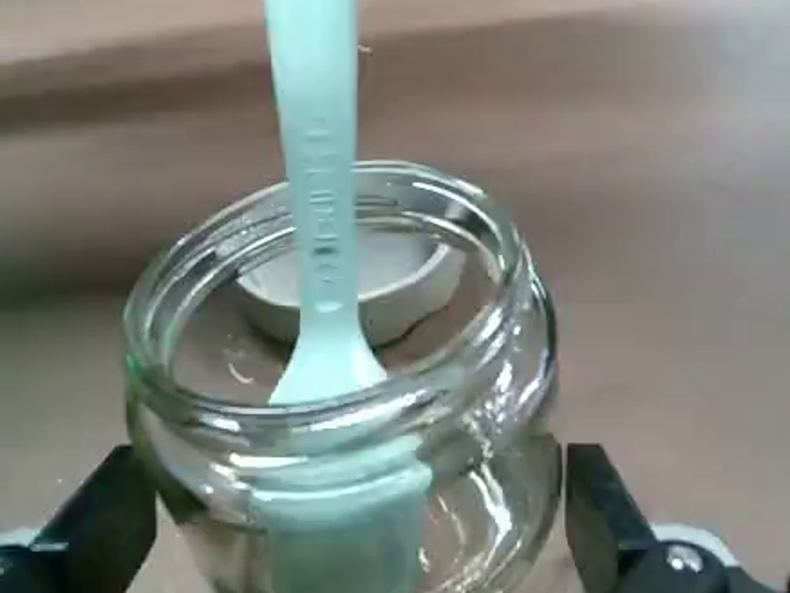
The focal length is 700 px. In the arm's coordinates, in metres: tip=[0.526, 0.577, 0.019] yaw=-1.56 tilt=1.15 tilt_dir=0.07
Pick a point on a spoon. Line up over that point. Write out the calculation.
Spoon: pixel (313, 132)
Where the gripper would land: (365, 452)
Gap right in the picture ~ 0.001 m
Gap up in the picture ~ 0.015 m
Picture right, in the arm's axes = (cos(yaw), sin(yaw)) = (cos(-1.56), sin(-1.56)) = (0.011, -1.000)
Picture up, in the arm's axes = (-sin(yaw), cos(yaw)) = (1.000, 0.011)
Move = gap right * picture right + gap up * picture up = 0.001 * (0.011, -1.000) + 0.015 * (1.000, 0.011) = (0.015, -0.001) m
New position = tip + move = (0.526, 0.577) + (0.015, -0.001) = (0.541, 0.576) m
Distance to move = sqrt(0.015**2 + (-0.001)**2) = 0.015 m
Lined up before the move (within 0.02 m)? 0.015 < 0.02, so yes
